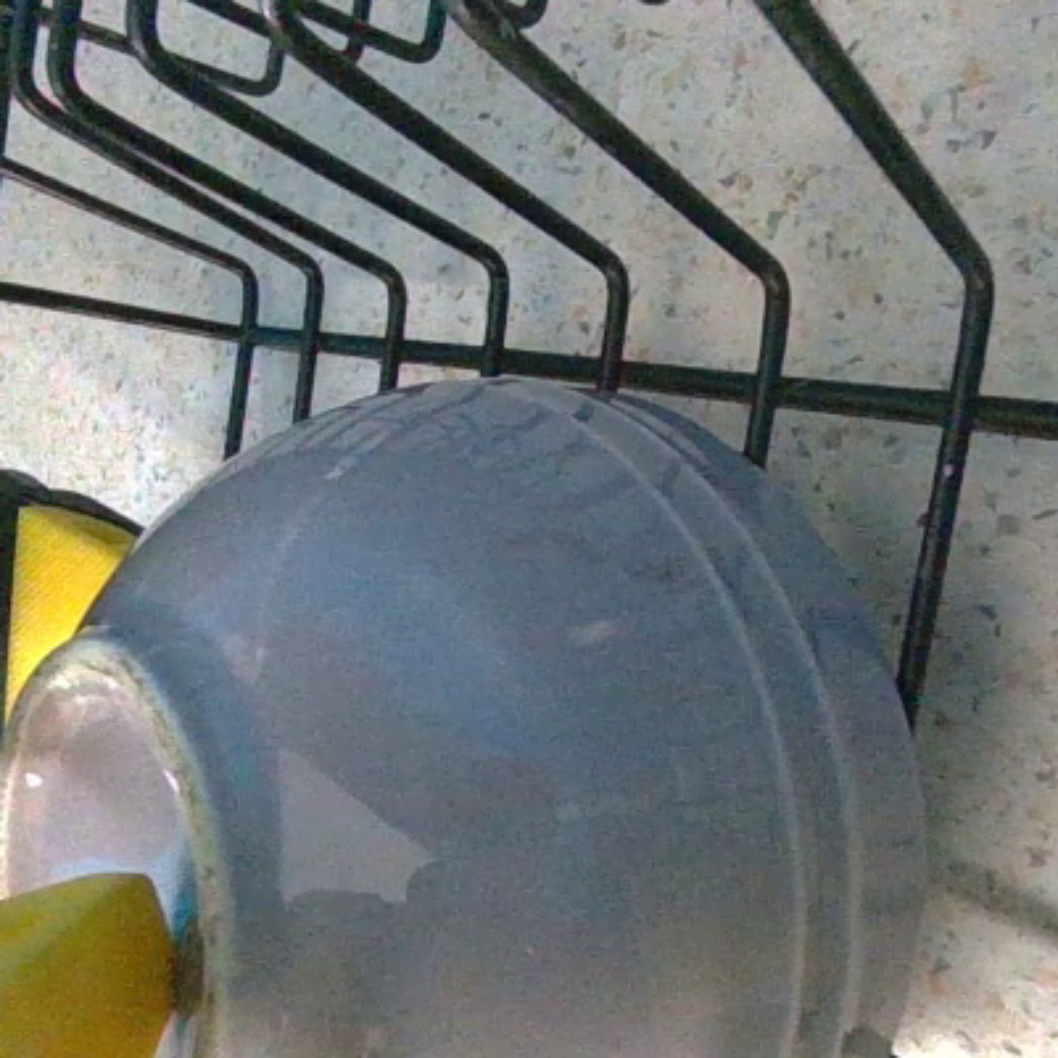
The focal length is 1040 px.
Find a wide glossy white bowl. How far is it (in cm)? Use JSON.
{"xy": [484, 718], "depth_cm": 8.6}
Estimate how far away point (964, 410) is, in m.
0.131
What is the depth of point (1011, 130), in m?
0.137
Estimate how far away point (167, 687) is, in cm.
9.1
